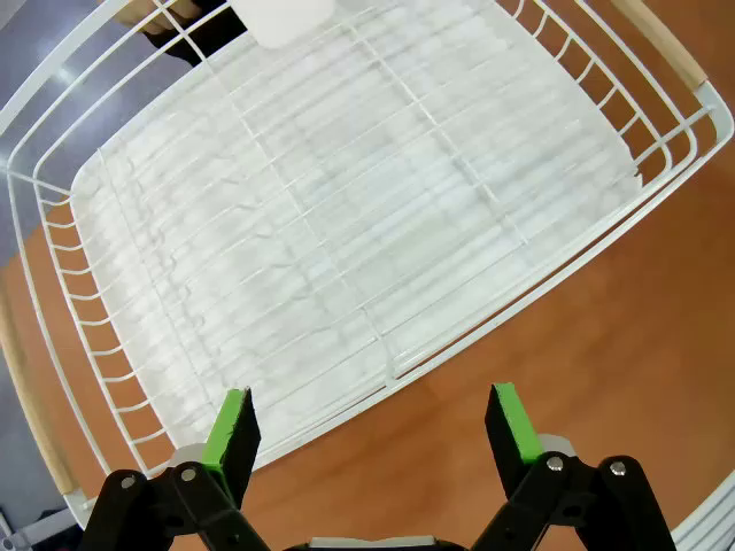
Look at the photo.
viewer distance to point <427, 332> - 288 millimeters.
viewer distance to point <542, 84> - 296 millimeters.
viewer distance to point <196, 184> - 325 millimeters.
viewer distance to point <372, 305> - 296 millimeters.
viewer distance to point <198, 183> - 325 millimeters.
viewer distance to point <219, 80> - 330 millimeters.
